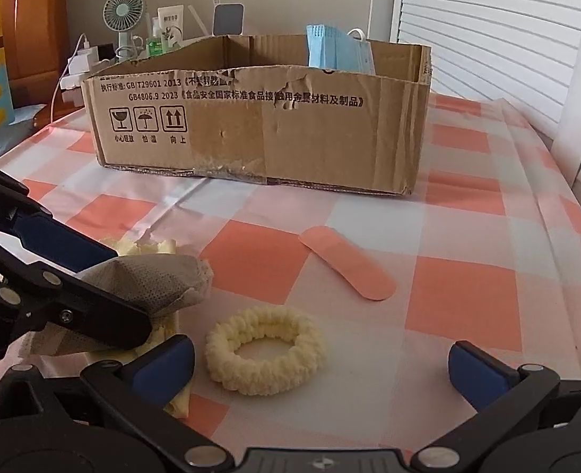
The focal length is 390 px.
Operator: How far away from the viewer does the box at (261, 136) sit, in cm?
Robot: 24.9 cm
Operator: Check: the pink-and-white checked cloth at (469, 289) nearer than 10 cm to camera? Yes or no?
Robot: No
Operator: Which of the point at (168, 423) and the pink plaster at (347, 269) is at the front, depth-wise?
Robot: The point at (168, 423)
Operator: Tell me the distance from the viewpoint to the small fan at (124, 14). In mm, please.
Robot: 743 mm
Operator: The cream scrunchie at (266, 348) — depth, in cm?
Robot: 15.8 cm
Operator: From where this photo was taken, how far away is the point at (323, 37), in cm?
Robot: 28.5 cm
